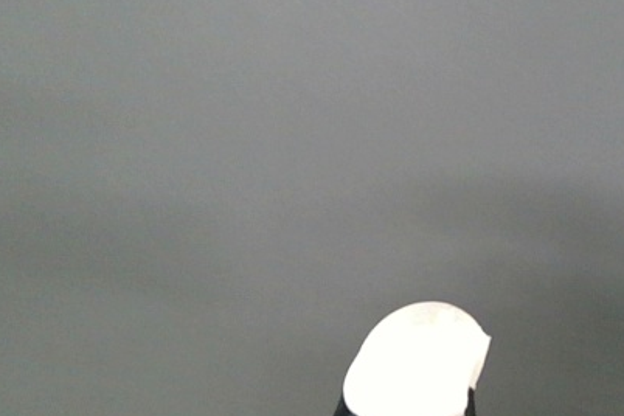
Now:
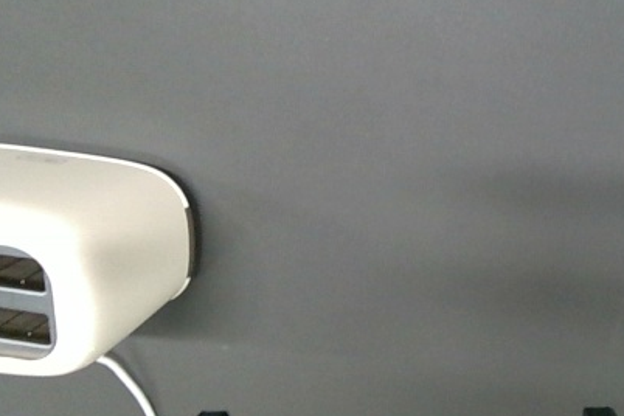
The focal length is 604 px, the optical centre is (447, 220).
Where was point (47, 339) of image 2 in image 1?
out of view
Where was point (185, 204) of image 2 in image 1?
out of view
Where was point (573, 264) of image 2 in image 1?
[176, 264]
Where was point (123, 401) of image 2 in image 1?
out of view
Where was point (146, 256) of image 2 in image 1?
out of view
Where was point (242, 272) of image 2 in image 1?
out of view
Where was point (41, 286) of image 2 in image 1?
out of view
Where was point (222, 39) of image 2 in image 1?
out of view
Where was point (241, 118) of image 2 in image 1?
out of view
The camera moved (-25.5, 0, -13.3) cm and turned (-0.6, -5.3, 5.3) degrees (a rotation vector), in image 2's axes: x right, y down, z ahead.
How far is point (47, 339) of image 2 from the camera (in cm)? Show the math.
Match in image 1: out of view, so can't triangulate
Estimated depth ~ 43.9 cm
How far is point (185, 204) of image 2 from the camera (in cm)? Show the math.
Match in image 1: out of view, so can't triangulate
Estimated depth ~ 54.1 cm
